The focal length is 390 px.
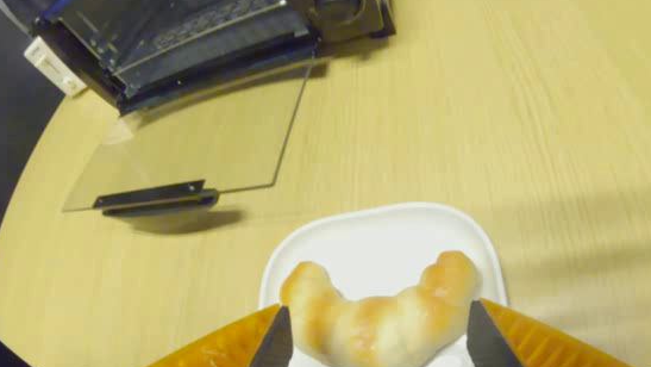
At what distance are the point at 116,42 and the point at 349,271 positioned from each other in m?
0.408

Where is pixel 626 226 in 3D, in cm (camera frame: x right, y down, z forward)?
(16.1, 3.0, 15.7)

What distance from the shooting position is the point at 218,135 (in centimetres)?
34.9

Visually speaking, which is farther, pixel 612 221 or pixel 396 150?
pixel 396 150

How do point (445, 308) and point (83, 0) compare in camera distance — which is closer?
point (445, 308)

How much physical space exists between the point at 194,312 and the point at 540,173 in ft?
0.835

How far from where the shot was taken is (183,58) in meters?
0.370

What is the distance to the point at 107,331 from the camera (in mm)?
275

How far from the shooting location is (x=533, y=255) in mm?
177

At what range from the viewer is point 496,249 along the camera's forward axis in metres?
0.188

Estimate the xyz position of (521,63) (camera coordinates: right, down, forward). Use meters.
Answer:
(0.146, -0.101, 0.245)

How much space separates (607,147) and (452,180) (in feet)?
0.338

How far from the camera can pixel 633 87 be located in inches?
7.52

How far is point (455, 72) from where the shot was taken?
0.880 ft

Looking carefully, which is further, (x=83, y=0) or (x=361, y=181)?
(x=83, y=0)

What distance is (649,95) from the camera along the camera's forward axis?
0.598 feet

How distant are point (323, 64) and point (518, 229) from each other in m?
0.243
